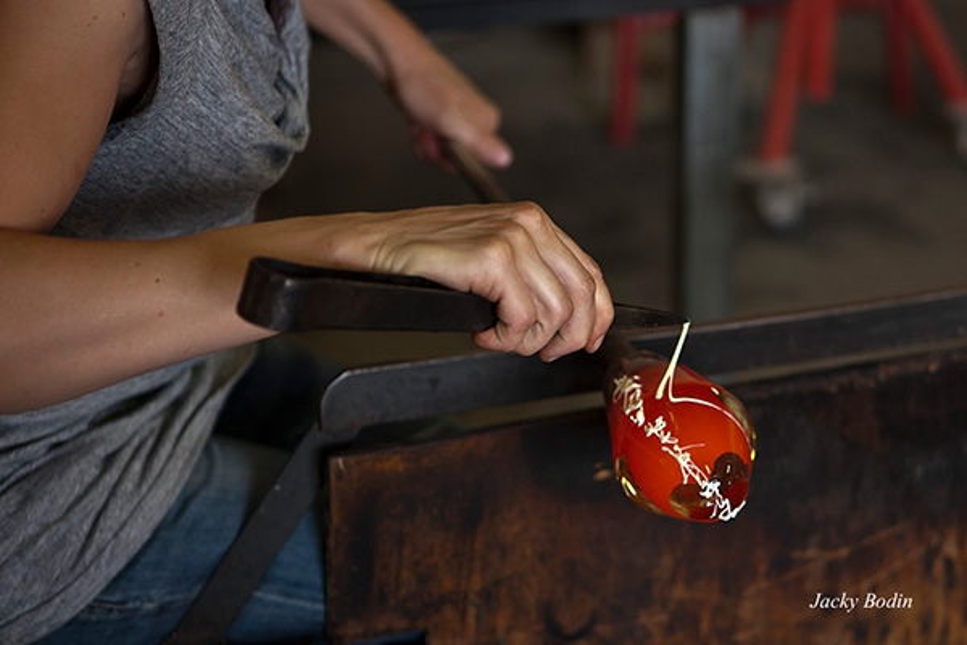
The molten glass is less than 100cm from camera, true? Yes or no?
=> yes
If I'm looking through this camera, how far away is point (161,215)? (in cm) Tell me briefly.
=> Close to 84.7cm.
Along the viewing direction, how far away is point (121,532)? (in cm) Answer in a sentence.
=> It's 83.0cm away.
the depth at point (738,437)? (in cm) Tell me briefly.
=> Roughly 73.4cm from the viewpoint.
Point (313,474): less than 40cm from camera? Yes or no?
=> no
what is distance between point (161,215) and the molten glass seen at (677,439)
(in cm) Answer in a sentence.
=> I get 31.2cm.
